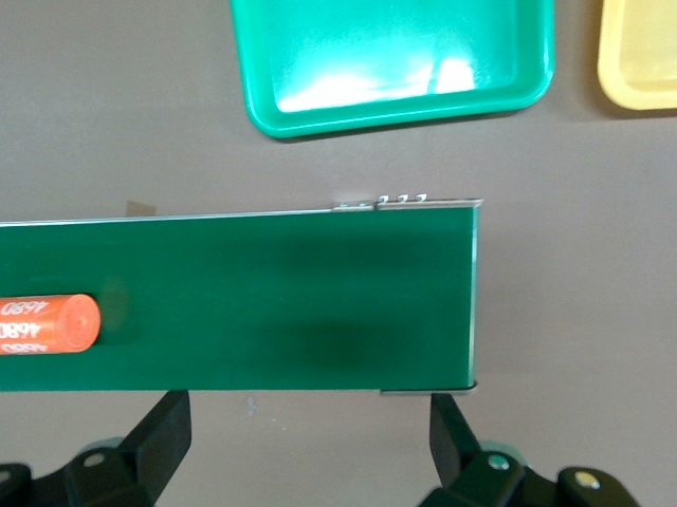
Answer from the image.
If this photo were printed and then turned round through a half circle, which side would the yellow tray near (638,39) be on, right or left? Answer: left
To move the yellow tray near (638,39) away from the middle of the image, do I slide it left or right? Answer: right
